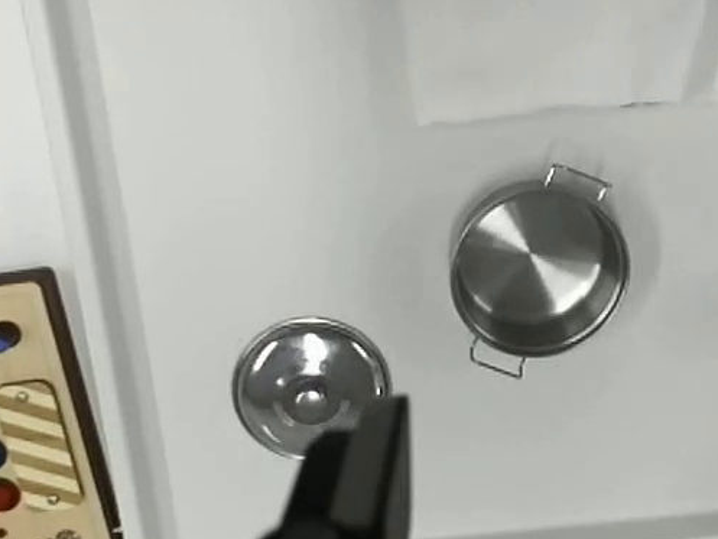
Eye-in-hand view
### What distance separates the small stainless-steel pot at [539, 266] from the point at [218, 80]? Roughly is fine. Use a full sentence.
The vector from the small stainless-steel pot at [539, 266] to the point at [218, 80] has a length of 8 inches.

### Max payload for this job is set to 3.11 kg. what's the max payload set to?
The max payload is set to 3.11 kg.

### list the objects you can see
Metal pot, metal lid, white cloth or paper, wooden board with coloured pieces, black gripper part

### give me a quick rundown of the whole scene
A shiny two-handled metal pot sits open on a white surface, with a round knobbed lid lying separately to its lower left. A white sheet of cloth or paper is at the top right, and part of a wooden board with coloured pieces shows at the left edge. A dark gripper part comes in from the bottom.

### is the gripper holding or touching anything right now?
Not clearly; its dark finger overlaps the lid's edge in view, but contact can't be confirmed.

